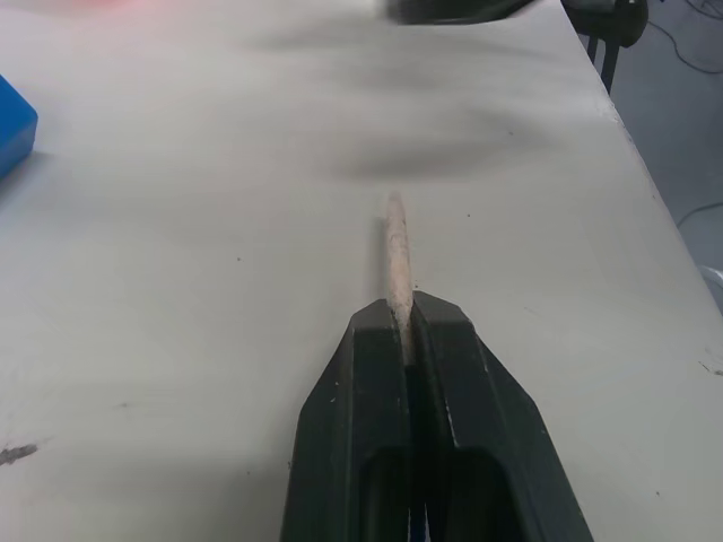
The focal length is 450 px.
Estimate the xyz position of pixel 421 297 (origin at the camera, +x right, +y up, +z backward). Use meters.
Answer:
(0.012, -0.006, -0.094)

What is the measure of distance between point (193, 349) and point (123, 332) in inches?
0.67

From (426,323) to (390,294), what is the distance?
0.029 meters

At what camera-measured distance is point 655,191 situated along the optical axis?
0.165m

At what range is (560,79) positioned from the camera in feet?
0.680

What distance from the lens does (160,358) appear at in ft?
0.324

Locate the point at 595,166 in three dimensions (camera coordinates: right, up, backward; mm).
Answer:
(88, 39, -168)

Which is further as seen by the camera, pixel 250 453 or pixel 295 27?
pixel 295 27

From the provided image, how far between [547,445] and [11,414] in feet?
0.329

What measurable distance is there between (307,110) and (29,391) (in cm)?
12.1

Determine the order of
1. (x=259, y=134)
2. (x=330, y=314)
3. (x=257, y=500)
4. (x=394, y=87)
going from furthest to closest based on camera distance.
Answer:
(x=394, y=87)
(x=259, y=134)
(x=330, y=314)
(x=257, y=500)

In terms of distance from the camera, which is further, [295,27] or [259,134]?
[295,27]

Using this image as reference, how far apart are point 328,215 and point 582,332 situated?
0.253 feet

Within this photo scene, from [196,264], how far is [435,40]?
6.48 inches

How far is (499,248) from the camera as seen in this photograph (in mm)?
132

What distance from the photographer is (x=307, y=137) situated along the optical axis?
0.502ft

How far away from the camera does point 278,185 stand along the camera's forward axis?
5.38 inches

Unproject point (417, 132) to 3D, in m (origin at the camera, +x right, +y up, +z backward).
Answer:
(0.020, 0.050, -0.163)

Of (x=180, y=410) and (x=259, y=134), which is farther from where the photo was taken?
(x=259, y=134)

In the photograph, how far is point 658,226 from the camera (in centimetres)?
15.2

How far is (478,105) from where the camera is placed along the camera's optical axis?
0.181m

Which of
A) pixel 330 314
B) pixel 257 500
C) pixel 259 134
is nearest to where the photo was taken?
pixel 257 500

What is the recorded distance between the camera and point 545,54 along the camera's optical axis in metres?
0.222
